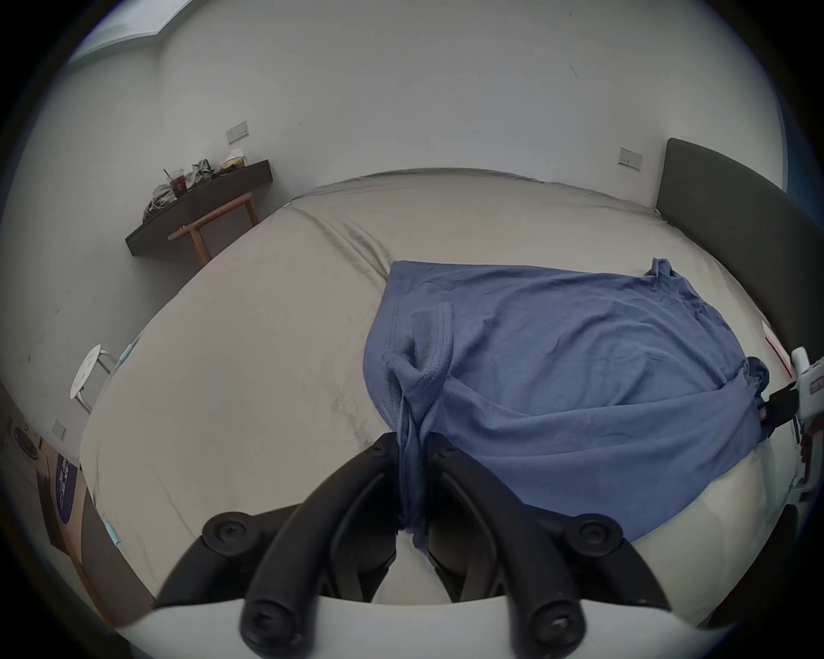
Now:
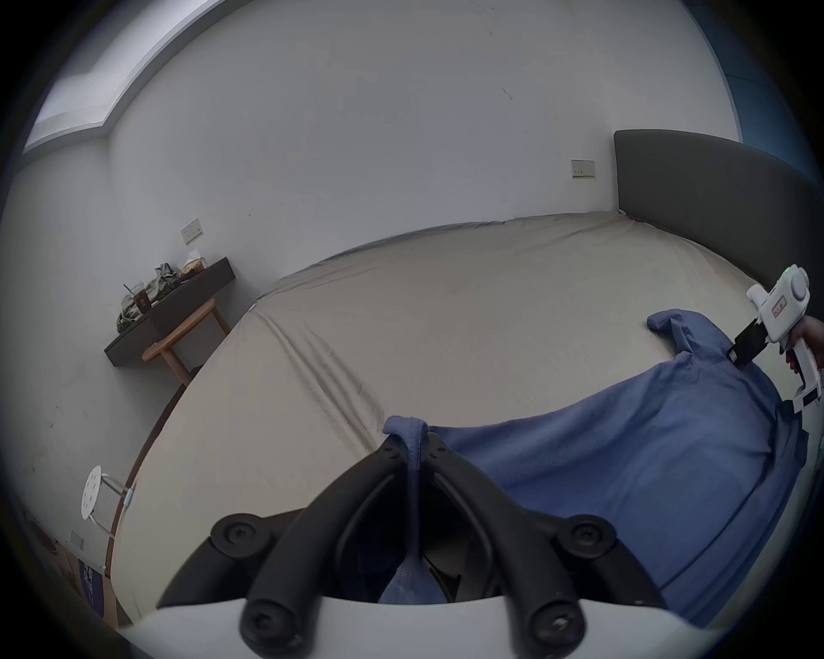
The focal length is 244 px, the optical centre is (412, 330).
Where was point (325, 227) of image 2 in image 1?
[372, 146]
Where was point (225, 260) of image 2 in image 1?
[266, 163]
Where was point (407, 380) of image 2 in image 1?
[431, 255]
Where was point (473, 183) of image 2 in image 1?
[522, 140]
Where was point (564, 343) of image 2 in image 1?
[571, 264]
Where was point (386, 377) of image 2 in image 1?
[413, 251]
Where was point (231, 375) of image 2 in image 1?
[262, 247]
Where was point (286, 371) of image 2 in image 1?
[319, 242]
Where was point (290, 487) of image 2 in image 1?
[306, 315]
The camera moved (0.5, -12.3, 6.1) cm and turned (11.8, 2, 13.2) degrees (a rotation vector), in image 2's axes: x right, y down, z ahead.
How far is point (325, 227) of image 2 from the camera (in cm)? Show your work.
Same point in image 1: (372, 146)
Lens distortion: too large to triangulate
Estimated depth: about 106.0 cm
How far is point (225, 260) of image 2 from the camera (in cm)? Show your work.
Same point in image 1: (266, 163)
Lens distortion: too large to triangulate
Estimated depth: about 106.5 cm
